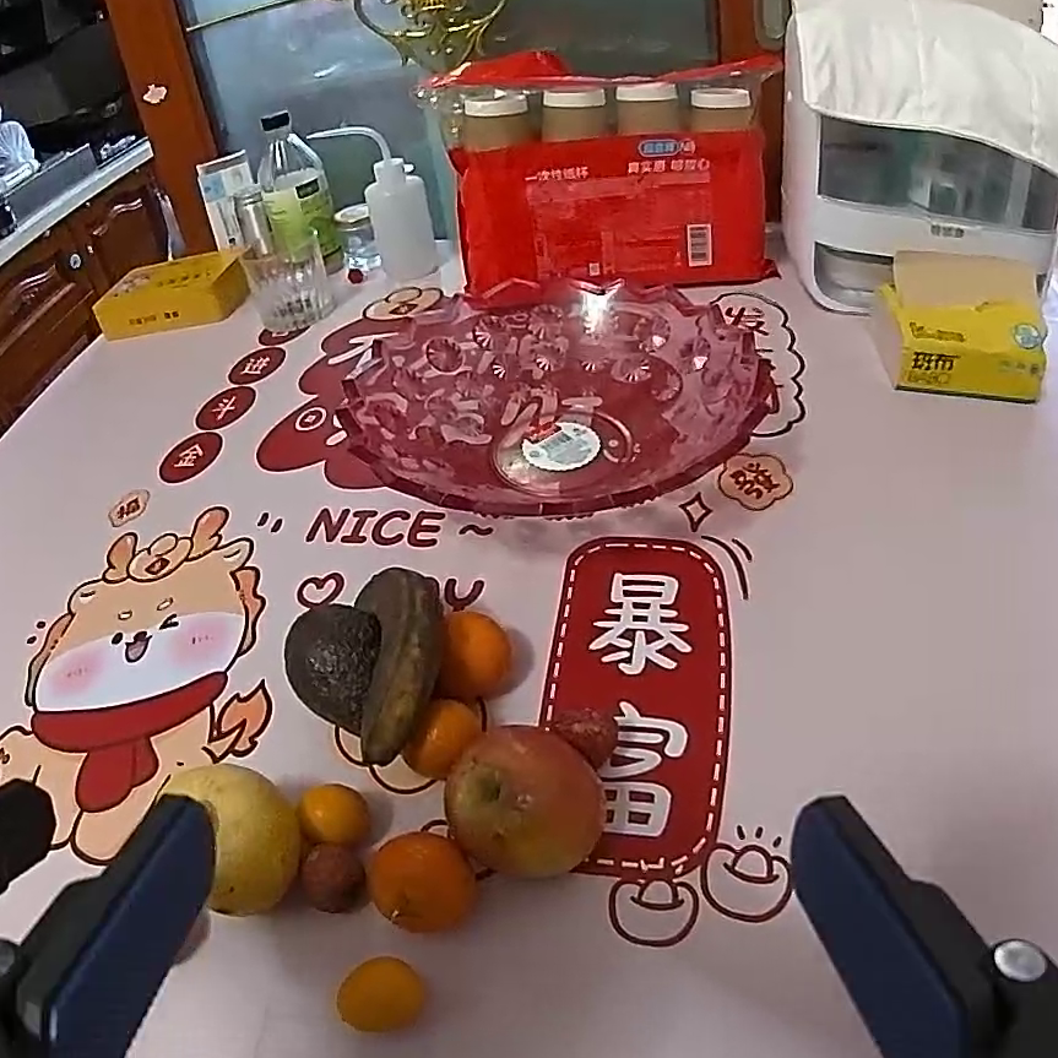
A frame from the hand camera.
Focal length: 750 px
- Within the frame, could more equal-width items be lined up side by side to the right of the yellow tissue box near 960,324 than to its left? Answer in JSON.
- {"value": "no"}
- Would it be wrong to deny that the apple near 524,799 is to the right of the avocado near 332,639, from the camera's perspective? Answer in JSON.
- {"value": "yes"}
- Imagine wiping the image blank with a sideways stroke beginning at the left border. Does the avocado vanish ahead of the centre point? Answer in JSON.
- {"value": "yes"}
